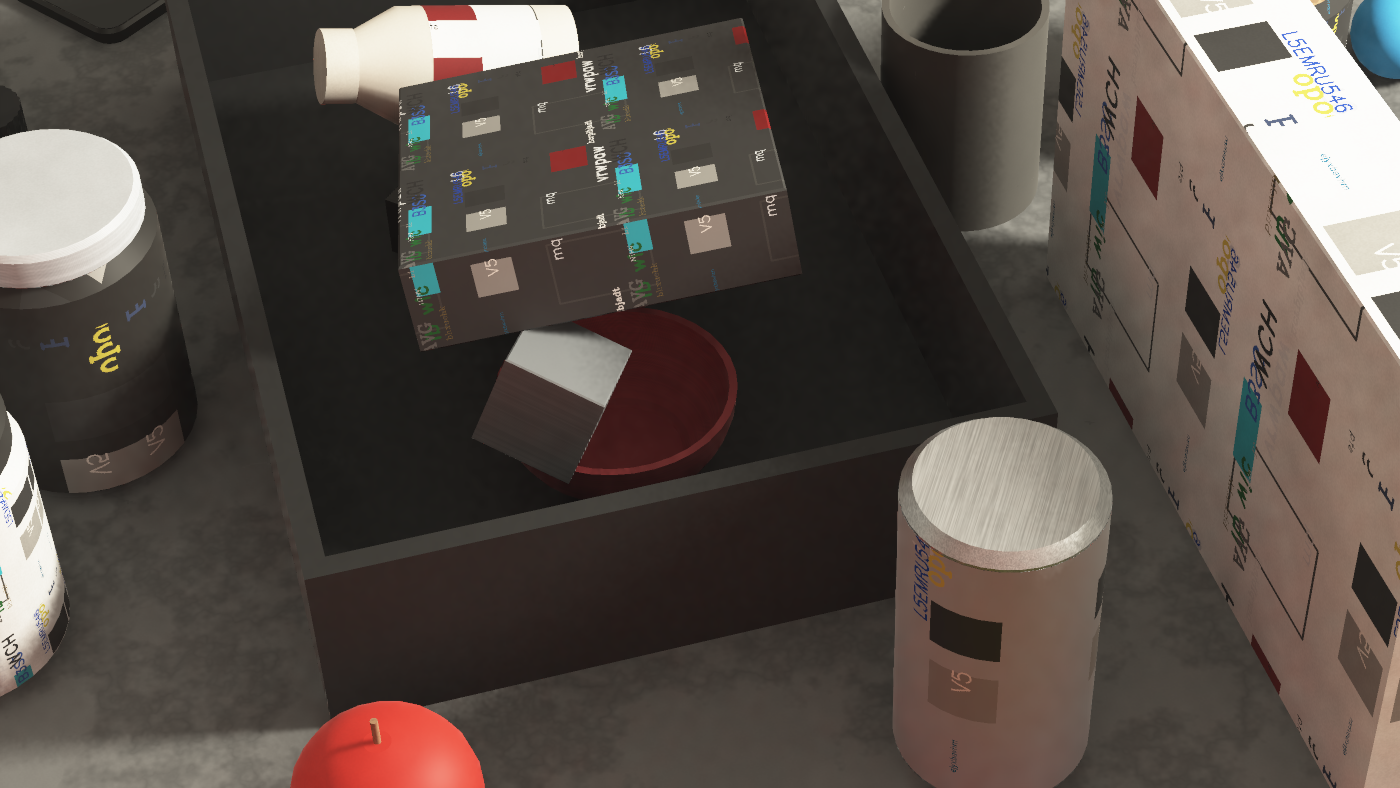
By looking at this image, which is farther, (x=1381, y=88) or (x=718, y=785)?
(x=1381, y=88)

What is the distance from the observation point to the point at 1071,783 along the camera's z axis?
3.048 feet

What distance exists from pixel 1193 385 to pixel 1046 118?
0.24 m

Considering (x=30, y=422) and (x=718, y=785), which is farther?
(x=30, y=422)

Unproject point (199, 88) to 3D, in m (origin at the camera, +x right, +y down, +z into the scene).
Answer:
(-0.197, -0.120, 1.095)

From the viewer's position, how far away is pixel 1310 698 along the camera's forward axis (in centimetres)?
92.4

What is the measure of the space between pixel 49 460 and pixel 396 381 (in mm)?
136

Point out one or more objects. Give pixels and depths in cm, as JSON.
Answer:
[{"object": "jar", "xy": [87, 314], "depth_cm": 97.8}, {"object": "can", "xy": [998, 603], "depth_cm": 85.0}]

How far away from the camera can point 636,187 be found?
973mm

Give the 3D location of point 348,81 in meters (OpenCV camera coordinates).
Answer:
(-0.139, -0.123, 1.100)

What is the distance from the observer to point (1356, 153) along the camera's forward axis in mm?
869

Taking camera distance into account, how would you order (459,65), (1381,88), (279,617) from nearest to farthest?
(279,617)
(459,65)
(1381,88)

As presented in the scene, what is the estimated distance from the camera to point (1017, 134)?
3.634 ft

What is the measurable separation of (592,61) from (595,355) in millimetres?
146

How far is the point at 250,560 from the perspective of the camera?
3.327 feet

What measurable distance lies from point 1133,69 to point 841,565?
20.0 centimetres

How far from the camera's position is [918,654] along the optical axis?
887 mm

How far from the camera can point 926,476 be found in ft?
2.83
